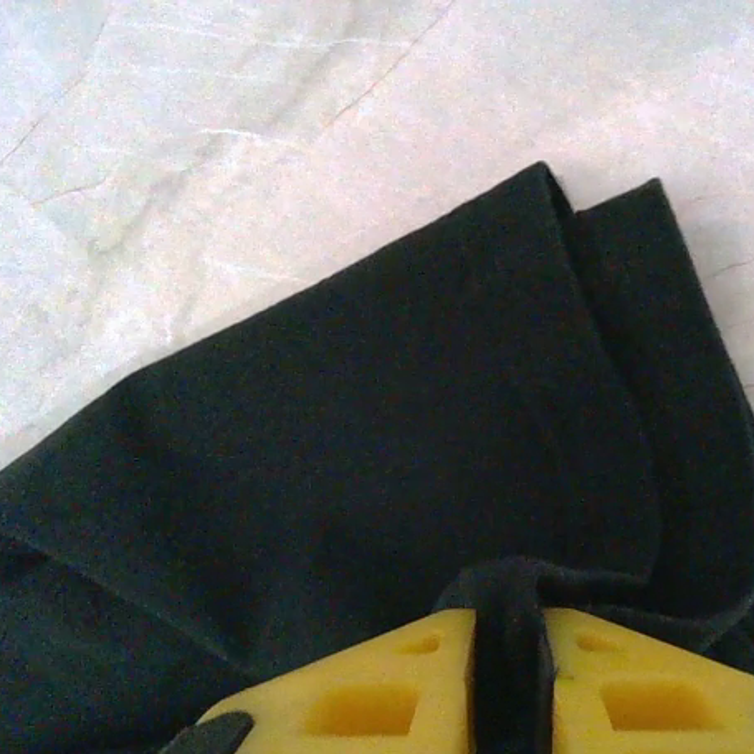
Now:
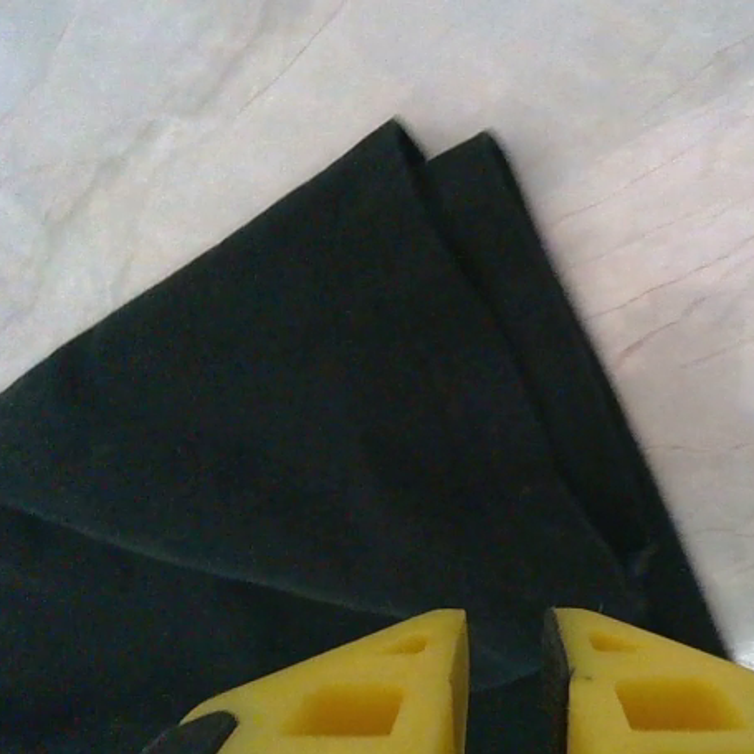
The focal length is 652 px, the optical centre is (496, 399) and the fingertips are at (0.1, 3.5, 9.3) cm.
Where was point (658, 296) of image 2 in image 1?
out of view
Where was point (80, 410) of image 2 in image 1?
[136, 462]
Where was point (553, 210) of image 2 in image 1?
[711, 261]
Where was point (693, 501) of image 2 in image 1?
out of view
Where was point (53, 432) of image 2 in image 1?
[107, 485]
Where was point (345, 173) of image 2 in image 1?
[473, 218]
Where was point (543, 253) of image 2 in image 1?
[699, 310]
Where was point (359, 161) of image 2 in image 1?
[493, 205]
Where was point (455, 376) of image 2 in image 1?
[574, 446]
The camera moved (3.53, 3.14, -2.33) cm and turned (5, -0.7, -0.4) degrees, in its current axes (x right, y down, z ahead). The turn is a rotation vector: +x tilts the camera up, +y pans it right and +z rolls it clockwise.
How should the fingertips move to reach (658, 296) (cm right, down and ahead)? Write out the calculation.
Match in image 1: out of view, so can't triangulate
Depth by eye ≈ 16.5 cm
Right of the camera = (x − centre x) × depth ÷ focal length = (658 − 496) × 16.5 ÷ 652 = 4.1 cm
Down from the camera = (y − centre y) × depth ÷ focal length = (296 − 399) × 16.5 ÷ 652 = -2.6 cm
Offset = (right, down, depth) − fingertips = (4.1, -2.6, 16.5) − (0.1, 3.5, 9.3) = (4.0, -6.1, 7.2) cm
If I closed now, would that point be between the fingertips? no
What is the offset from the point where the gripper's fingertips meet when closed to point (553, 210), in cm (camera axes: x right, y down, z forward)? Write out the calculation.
Match in image 1: (711, 261)
Lens distortion: small
Corrected for the turn = (711, 261) rotated by (-5, 0.7, 0.4) degrees = (717, 321)
Parallax in x = 717 − 553 = 164 px
Pixels from centre = 717 − 496 = 221 px
Depth = (focal length × move right − pixels from centre × move ahead) ÷ parallax = (652 × 3.53 − 221 × (-2.33)) ÷ 164 = (2301.56 − (-514.93)) ÷ 164 = 2816.49 ÷ 164 = 17.2 cm
Right of the camera = (x − centre x) × depth ÷ focal length = (553 − 496) × 17.2 ÷ 652 = 1.5 cm
Down from the camera = (y − centre y) × depth ÷ focal length = (210 − 399) × 17.2 ÷ 652 = -5.0 cm
Offset = (right, down, depth) − fingertips = (1.5, -5.0, 17.2) − (0.1, 3.5, 9.3) = (1.4, -8.5, 7.9) cm
If I closed now, would that point be between the fingertips? no
